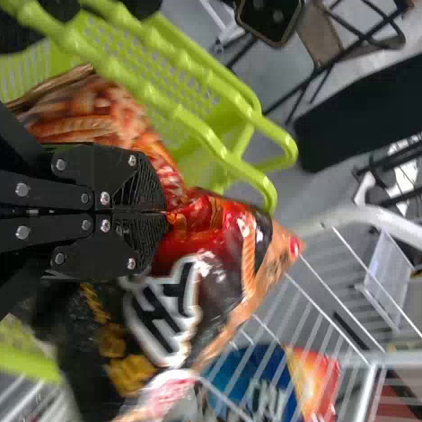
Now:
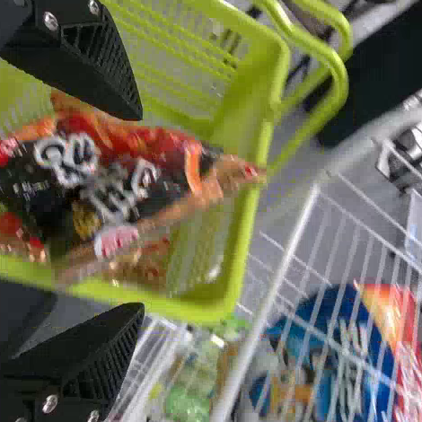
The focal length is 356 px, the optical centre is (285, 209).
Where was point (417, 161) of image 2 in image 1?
[394, 200]
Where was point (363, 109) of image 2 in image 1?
[349, 143]
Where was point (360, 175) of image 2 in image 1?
[335, 204]
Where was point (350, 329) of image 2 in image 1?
[270, 391]
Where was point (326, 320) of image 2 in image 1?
[249, 378]
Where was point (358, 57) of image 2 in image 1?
[354, 93]
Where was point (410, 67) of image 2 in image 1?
[401, 114]
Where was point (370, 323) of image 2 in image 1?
[289, 389]
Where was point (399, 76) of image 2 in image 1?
[388, 120]
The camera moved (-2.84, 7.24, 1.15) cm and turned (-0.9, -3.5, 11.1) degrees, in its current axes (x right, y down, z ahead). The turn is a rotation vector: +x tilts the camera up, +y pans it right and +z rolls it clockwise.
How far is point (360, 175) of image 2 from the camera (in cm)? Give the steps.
Same point in image 1: (335, 204)
Lens distortion: small
Corrected for the turn = (335, 204) rotated by (0.9, 3.5, -11.1) degrees = (355, 187)
Parallax in y = 187 - 175 = 12 px
Pixels from centre = 187 - 209 = -22 px
Depth = (focal length * move down - pixels from centre * move ahead) / parallax = (356 * 7.24 - (-22) * 1.15) / 12 = (2577.44 - (-25.3)) / 12 = 2602.74 / 12 = 216.9 cm
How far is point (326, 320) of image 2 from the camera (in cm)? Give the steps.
Same point in image 1: (249, 378)
Lens distortion: small
Corrected for the turn = (249, 378) rotated by (0.9, 3.5, -11.1) degrees = (303, 373)
Parallax in y = 373 - 320 = 53 px
Pixels from centre = 373 - 209 = 164 px
Depth = (focal length * move down - pixels from centre * move ahead) / parallax = (356 * 7.24 - 164 * 1.15) / 53 = (2577.44 - 188.6) / 53 = 2388.84 / 53 = 45.1 cm
